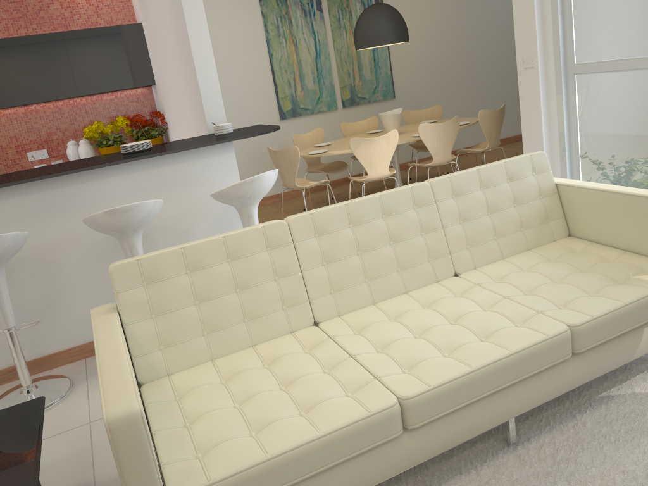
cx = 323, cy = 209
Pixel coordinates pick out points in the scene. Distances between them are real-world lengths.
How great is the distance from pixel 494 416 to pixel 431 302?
2.07 feet

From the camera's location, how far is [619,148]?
175 inches

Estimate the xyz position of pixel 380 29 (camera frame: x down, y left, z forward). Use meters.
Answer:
(-1.88, -0.59, 5.83)

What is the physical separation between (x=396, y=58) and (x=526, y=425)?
6201mm

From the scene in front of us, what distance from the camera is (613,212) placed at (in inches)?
111

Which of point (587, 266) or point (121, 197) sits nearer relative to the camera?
point (587, 266)

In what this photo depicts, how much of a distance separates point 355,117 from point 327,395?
5.97 m

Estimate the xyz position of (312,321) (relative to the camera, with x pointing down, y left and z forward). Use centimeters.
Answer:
(50, 5, 253)

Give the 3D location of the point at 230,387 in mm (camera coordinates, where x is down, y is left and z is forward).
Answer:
(677, 358, 2135)

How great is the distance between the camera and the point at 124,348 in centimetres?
191

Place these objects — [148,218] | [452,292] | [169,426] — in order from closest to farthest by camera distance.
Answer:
[169,426]
[452,292]
[148,218]

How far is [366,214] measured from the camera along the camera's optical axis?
269 centimetres

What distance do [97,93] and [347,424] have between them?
5335mm

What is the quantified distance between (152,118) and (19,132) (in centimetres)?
140

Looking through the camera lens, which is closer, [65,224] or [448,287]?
[448,287]

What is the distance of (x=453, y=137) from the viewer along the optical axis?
5.71 meters

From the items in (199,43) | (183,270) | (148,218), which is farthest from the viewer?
(199,43)

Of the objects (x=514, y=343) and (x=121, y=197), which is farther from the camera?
(x=121, y=197)

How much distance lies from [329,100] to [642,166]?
160 inches

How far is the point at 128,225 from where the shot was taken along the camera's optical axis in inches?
123

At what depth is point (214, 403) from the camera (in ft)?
6.71

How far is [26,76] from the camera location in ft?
18.5

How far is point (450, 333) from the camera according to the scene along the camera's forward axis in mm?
2268
